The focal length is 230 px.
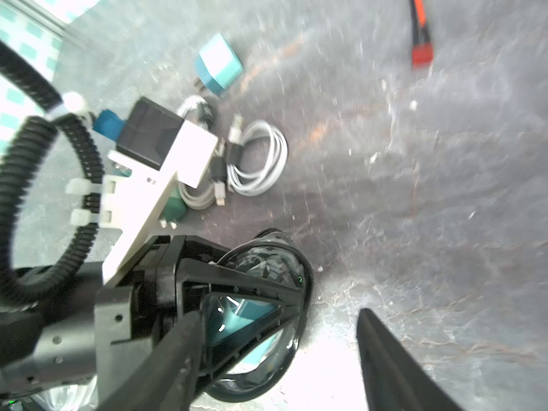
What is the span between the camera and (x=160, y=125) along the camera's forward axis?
12.0cm

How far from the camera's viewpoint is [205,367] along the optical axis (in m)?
0.119

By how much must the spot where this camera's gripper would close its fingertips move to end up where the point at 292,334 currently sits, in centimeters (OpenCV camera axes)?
(1.1, 3.7, 6.8)

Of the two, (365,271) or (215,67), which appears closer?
(365,271)

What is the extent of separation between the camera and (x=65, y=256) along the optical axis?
4.71 inches

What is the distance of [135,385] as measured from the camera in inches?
2.61

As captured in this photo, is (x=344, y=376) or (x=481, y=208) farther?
(x=344, y=376)

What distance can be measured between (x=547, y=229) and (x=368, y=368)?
0.467 feet

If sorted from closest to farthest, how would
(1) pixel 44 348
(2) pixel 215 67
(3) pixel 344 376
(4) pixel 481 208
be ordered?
(1) pixel 44 348, (4) pixel 481 208, (3) pixel 344 376, (2) pixel 215 67

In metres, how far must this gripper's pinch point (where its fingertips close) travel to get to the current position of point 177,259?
0.064

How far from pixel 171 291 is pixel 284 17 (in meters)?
0.280

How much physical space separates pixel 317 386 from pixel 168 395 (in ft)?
0.489

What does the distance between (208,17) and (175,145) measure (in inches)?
11.35

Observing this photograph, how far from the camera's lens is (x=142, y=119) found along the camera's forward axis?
118mm

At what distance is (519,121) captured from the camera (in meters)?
0.147

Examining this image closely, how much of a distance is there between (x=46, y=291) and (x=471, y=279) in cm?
23.7

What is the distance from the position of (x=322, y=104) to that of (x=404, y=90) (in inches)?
2.64

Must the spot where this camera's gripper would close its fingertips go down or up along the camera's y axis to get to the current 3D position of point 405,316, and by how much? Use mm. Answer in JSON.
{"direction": "down", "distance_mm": 23}

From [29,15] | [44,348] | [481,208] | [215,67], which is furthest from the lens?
[29,15]

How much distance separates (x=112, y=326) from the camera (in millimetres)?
96

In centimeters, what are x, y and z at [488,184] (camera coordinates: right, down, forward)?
(14.2, -1.3, 14.9)

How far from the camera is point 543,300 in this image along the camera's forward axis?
5.15 inches

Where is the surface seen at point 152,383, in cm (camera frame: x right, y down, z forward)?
(-3.4, 4.6, 6.6)

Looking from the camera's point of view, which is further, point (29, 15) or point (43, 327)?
point (29, 15)

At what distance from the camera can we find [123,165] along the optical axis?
0.124 meters

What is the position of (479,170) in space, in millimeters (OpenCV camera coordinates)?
(139, -22, 153)

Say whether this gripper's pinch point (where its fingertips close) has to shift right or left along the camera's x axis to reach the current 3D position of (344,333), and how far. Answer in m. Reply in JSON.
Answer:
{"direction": "right", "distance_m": 0.052}
